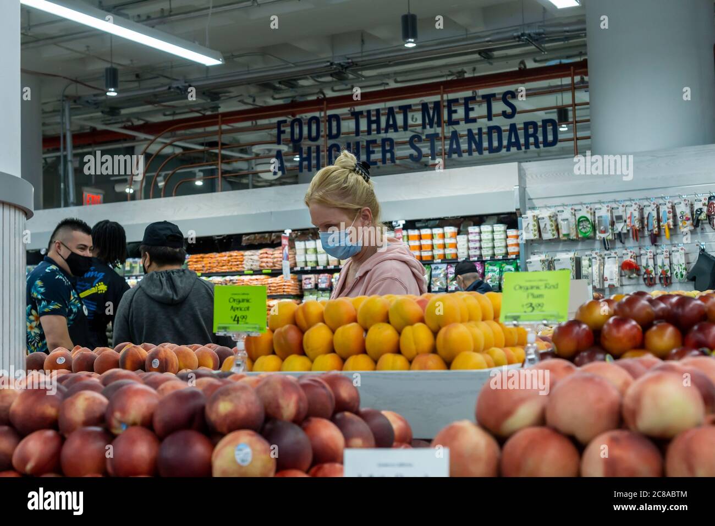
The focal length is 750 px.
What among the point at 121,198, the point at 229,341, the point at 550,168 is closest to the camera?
the point at 229,341

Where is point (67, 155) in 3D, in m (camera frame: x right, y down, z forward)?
(-4.89, -1.81, 12.70)

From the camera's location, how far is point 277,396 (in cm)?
115

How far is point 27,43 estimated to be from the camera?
11422 millimetres

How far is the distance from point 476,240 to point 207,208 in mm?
3454

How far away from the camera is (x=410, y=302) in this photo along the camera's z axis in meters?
1.97

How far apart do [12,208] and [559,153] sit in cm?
1654

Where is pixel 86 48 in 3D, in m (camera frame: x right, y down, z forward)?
(-4.21, -3.33, 11.70)

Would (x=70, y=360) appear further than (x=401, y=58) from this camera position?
No

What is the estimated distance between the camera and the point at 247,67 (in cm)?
1266

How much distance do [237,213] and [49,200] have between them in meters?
10.8

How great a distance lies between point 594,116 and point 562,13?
160 inches

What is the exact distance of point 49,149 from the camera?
16.8 m

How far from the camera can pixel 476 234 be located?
24.2 ft

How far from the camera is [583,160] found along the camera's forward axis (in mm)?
6637

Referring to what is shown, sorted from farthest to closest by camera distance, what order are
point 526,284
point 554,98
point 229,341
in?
point 554,98, point 229,341, point 526,284

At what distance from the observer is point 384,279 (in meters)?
2.71

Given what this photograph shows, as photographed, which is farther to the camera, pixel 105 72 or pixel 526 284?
pixel 105 72

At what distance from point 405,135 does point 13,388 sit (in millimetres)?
15541

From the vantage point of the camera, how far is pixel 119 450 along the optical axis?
1119 mm

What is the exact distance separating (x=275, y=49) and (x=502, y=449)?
1189cm

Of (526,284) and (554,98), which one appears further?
(554,98)

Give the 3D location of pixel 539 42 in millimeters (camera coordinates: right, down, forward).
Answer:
(2449, -2968, 10133)
